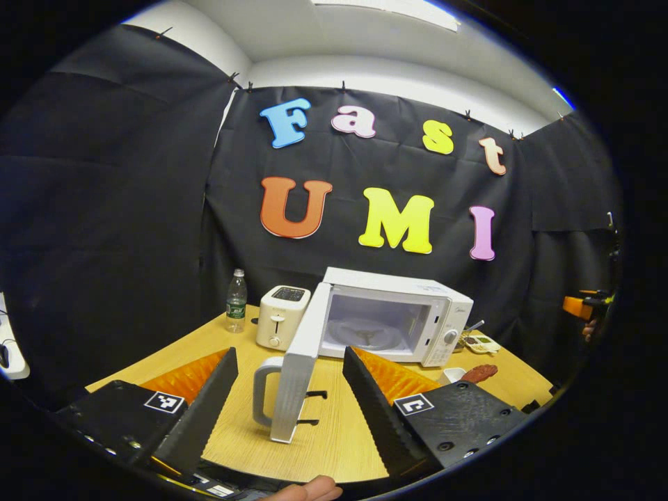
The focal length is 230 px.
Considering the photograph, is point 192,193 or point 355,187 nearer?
point 192,193

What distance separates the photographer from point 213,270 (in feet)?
3.01

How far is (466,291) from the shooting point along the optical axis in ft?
3.18

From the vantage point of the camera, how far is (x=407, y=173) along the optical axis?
39.06 inches

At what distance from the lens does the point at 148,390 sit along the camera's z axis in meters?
0.05

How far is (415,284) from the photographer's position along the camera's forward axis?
0.65m

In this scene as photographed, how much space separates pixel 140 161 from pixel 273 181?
604 millimetres

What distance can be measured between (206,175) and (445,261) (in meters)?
1.20

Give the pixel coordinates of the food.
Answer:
[479,374]

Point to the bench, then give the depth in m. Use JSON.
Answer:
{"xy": [189, 355], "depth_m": 0.395}

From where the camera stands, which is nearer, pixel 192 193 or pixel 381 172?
pixel 192 193

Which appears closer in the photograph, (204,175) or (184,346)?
(184,346)

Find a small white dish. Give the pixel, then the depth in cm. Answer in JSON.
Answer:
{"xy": [452, 375], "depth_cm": 43.4}

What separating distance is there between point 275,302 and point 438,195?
929mm

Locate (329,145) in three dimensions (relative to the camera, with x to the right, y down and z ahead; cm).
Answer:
(-0.4, -58.5, 98.8)

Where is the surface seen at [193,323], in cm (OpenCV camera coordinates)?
(-64.9, 39.7, 84.7)

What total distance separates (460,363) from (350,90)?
1568 mm

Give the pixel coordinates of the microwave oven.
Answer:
[392, 324]

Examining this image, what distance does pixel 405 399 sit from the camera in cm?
7.2

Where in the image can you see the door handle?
(261, 390)

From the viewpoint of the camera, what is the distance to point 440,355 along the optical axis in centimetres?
51.0

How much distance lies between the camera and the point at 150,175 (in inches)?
23.04
